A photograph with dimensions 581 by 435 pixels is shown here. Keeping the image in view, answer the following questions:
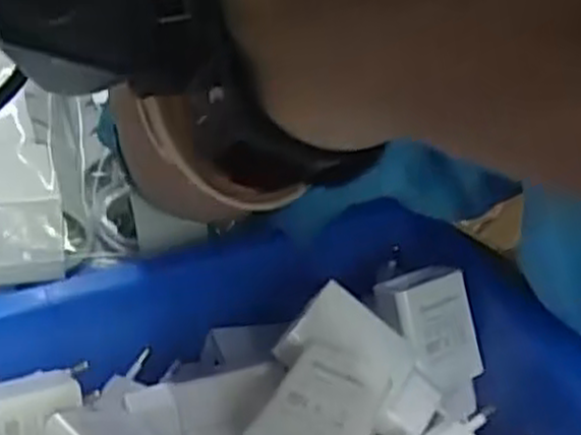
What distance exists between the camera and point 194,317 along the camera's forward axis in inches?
13.95

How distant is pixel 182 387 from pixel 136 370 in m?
0.047

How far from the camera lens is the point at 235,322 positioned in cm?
36.5

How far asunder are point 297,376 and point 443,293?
85 mm

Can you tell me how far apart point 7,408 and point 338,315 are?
0.128 m

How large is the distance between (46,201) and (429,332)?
18.0 centimetres

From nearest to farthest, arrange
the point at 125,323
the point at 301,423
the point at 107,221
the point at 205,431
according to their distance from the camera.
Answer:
the point at 301,423 → the point at 205,431 → the point at 125,323 → the point at 107,221

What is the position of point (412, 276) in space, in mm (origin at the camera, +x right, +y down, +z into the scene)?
(52, 26, 345)

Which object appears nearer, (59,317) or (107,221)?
(59,317)

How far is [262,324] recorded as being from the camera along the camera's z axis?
0.371m

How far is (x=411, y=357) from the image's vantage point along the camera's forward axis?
0.316m

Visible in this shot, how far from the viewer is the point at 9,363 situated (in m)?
0.322

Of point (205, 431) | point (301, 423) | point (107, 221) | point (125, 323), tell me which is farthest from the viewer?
point (107, 221)

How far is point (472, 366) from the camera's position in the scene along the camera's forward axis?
13.51 inches

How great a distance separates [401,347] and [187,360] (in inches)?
4.06

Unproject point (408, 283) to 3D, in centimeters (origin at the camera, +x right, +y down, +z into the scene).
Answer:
(5.1, 2.8, 34.4)

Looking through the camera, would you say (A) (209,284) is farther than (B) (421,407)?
Yes

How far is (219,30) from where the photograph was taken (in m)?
0.167

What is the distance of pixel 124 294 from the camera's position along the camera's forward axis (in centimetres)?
33.0

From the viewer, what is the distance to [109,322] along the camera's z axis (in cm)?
33.5

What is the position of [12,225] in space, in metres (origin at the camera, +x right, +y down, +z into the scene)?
(-0.127, 0.004, 0.359)

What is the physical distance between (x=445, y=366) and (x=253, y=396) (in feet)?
0.273

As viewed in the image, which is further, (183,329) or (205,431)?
(183,329)
